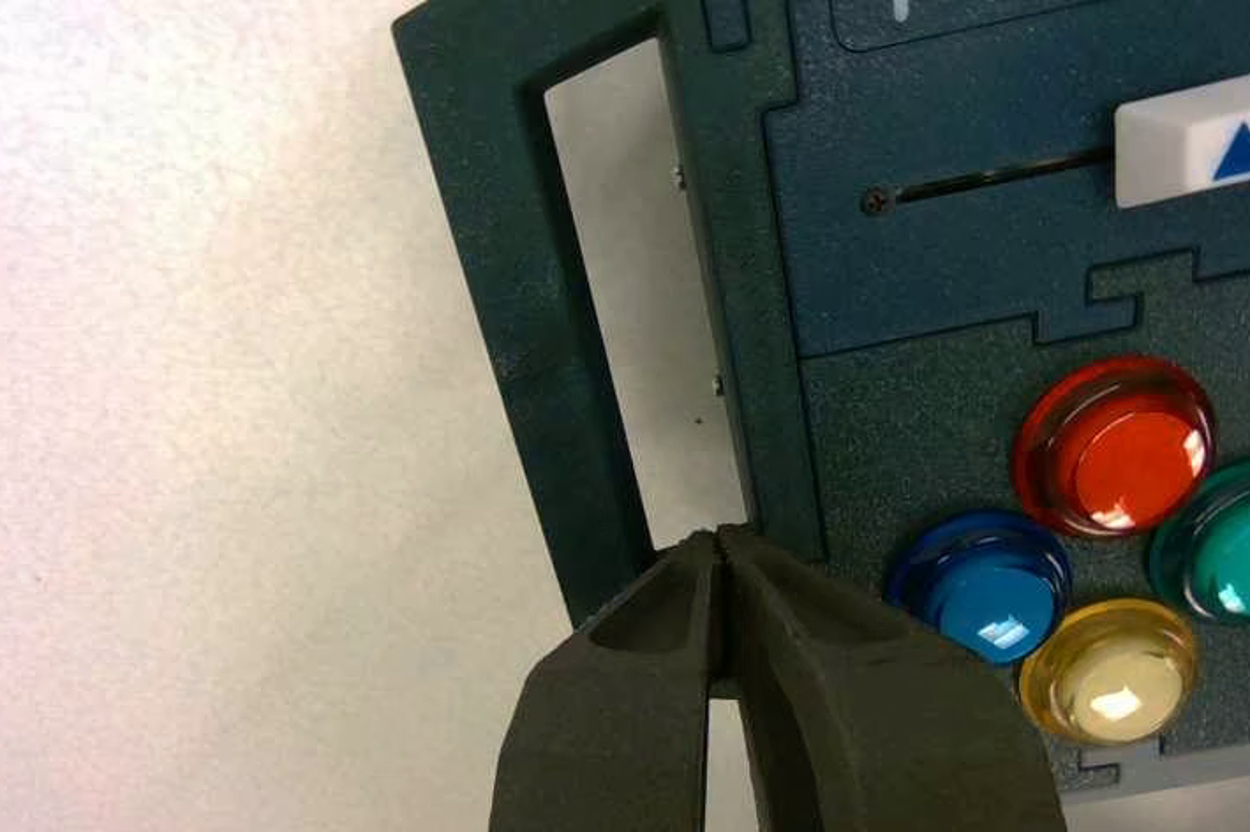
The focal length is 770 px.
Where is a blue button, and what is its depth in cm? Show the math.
Position in the image: (984, 587)
Edge pixels: (917, 536), (1057, 620)
Size in pixels = √((1057 − 917)² + (620 − 536)²) = 163 px
True size ≈ 2.7 cm
Depth = focal length × true size ÷ size in pixels = 770 × 2.7 ÷ 163 = 12.8 cm
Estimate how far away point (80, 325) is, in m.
0.20
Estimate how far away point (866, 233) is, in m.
0.11
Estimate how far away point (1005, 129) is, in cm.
10.3
